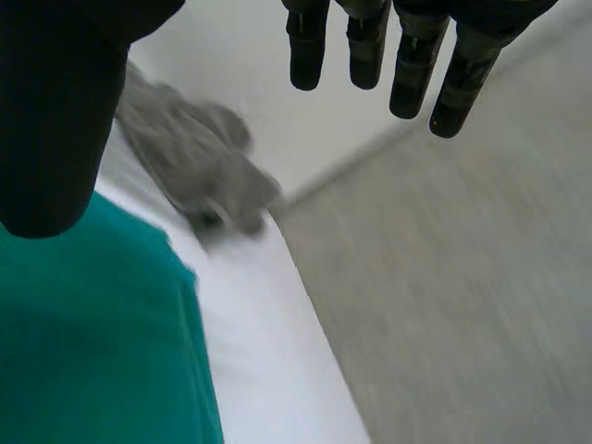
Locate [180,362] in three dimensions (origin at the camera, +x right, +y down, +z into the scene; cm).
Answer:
(-7.4, 9.5, 24.0)

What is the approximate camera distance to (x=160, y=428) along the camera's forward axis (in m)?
0.201

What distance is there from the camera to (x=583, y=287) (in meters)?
0.530

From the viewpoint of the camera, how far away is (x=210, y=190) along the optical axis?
1.405ft

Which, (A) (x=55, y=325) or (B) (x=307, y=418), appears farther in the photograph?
(B) (x=307, y=418)

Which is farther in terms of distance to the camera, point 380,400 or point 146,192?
point 380,400

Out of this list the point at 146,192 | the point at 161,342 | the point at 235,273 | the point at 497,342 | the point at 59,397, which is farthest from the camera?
the point at 497,342

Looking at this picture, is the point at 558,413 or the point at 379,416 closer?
the point at 558,413

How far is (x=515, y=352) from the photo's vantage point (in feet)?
1.710

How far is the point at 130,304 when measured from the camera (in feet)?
0.766

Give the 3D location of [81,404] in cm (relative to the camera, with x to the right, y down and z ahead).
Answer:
(-10.1, 8.9, 17.3)

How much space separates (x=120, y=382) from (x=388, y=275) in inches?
22.18

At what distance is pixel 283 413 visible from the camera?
0.351 metres

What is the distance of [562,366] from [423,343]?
0.183m

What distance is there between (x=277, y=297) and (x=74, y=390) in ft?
1.196

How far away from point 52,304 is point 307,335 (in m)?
0.439

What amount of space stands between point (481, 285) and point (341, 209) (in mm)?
322

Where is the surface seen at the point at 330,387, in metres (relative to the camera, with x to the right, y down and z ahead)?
(0.056, 0.252, 0.543)

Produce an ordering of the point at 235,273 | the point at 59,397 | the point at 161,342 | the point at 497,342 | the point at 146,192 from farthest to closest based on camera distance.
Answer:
the point at 497,342, the point at 235,273, the point at 146,192, the point at 161,342, the point at 59,397

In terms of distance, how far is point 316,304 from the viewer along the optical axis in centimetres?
72.2

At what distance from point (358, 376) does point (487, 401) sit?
19.1 cm

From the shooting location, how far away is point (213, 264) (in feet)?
1.264

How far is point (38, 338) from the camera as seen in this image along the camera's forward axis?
173 millimetres
